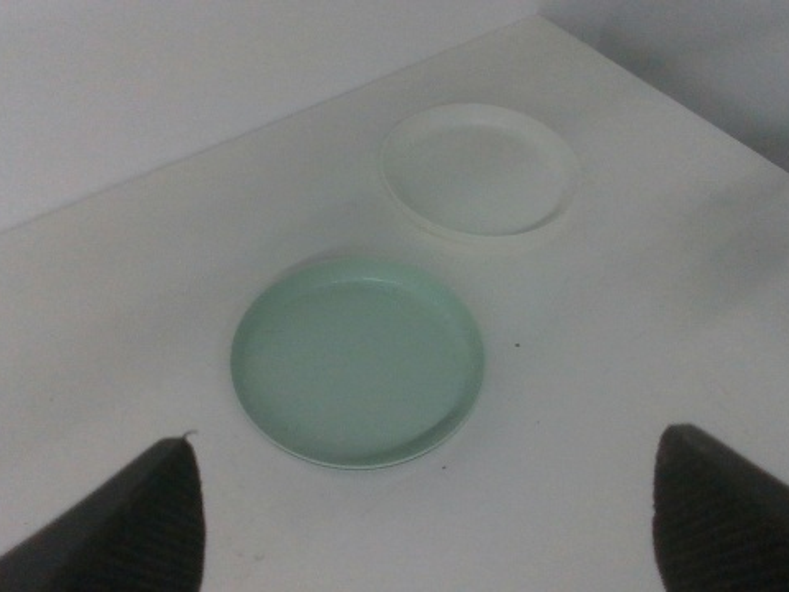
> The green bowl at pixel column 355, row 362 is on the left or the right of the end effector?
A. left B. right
A. left
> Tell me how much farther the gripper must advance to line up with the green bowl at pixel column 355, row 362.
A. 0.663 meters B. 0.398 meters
B. 0.398 meters
